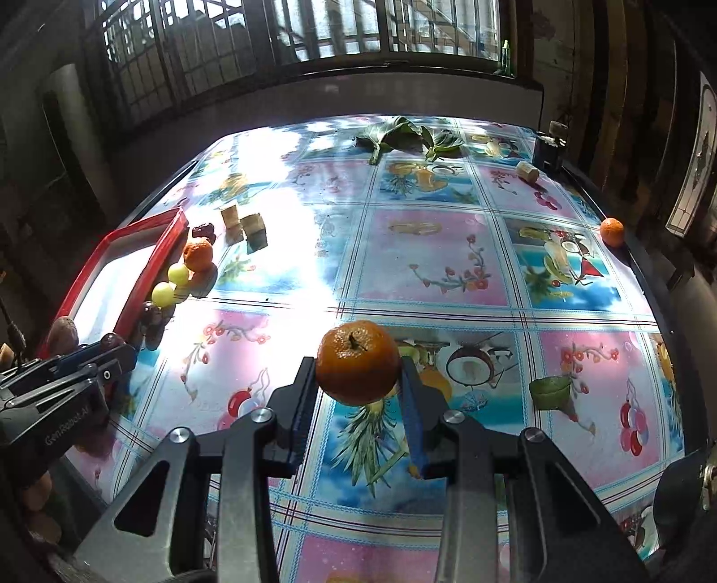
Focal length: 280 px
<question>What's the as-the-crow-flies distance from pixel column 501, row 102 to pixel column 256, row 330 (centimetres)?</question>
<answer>145.3</answer>
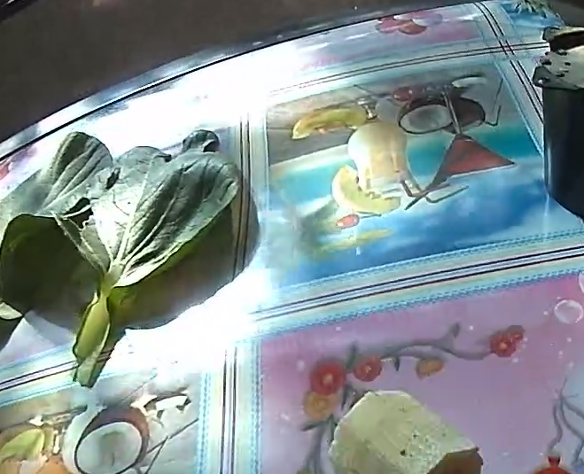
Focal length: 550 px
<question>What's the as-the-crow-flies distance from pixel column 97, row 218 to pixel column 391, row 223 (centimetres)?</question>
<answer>14.7</answer>
